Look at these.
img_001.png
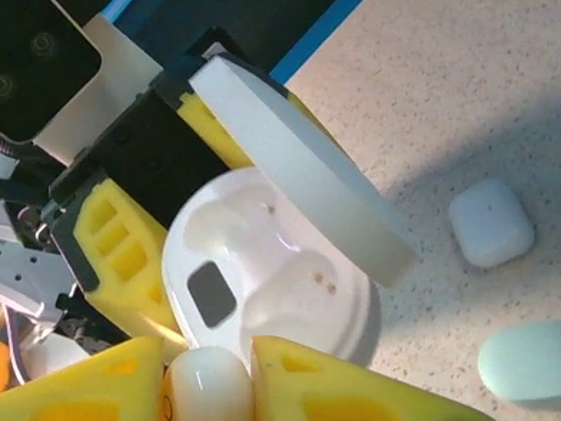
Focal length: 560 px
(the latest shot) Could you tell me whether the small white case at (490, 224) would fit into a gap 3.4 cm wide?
No.
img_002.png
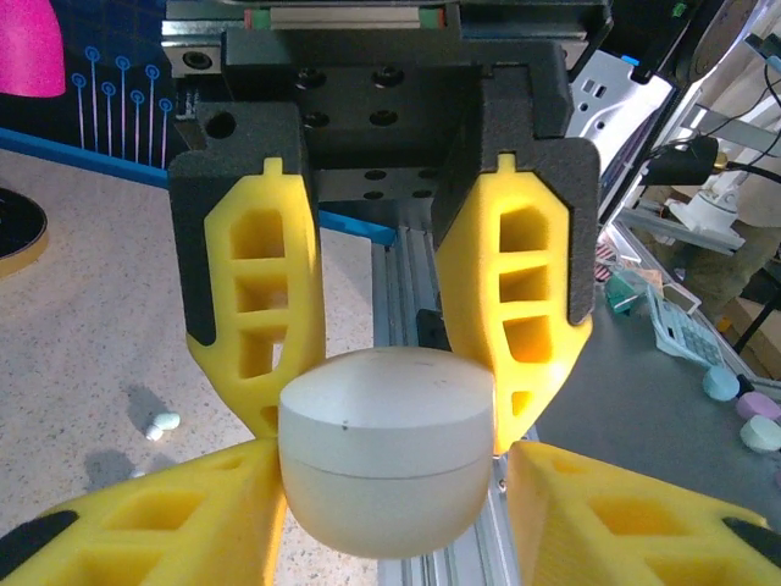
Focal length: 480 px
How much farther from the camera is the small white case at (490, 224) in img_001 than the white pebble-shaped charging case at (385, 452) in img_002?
28.7 cm.
